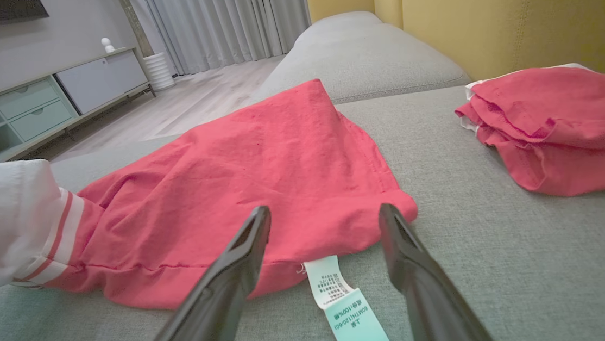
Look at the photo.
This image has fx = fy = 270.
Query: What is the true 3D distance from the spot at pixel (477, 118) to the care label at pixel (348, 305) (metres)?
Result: 0.231 metres
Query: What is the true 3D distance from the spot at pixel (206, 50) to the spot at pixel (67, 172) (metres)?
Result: 3.708 metres
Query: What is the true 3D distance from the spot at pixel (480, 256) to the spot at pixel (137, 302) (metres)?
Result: 0.233 metres
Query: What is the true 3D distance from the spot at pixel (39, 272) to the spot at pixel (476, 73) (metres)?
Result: 0.789 metres
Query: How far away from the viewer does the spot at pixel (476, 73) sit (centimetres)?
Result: 61.3 centimetres
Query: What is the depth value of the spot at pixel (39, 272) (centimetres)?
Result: 18.8 centimetres
